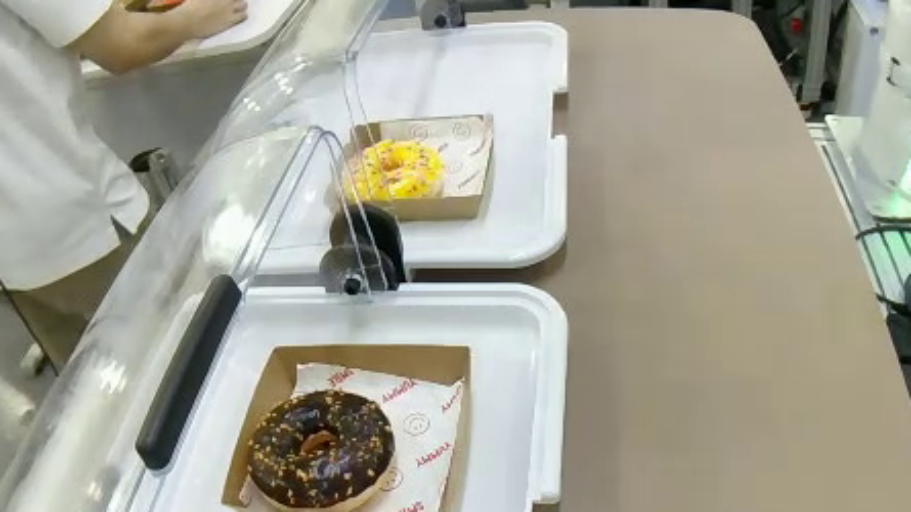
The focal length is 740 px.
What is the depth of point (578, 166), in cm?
67.8
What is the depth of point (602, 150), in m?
0.693
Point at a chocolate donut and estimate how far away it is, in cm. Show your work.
Position in the image: (322, 447)
Edge pixels: (250, 452), (394, 452)
Size in pixels = 394 − 250 = 144 px
Physical size ≈ 8.9 cm
Distance = focal length × physical size ÷ size in pixels = 740 × 8.9 ÷ 144 = 45.7 cm
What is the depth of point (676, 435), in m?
0.468
